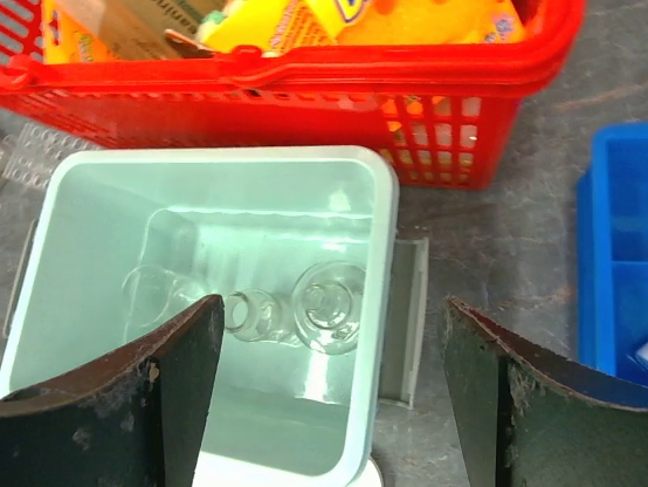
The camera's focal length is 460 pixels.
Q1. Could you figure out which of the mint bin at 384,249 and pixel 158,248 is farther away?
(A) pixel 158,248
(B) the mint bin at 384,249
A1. A

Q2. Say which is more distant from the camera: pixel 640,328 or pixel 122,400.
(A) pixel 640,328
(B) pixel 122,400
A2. A

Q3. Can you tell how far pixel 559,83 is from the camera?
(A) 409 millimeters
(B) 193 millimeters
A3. A

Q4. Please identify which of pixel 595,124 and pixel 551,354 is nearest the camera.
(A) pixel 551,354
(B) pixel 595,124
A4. A

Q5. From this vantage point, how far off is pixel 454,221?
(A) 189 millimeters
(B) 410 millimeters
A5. B

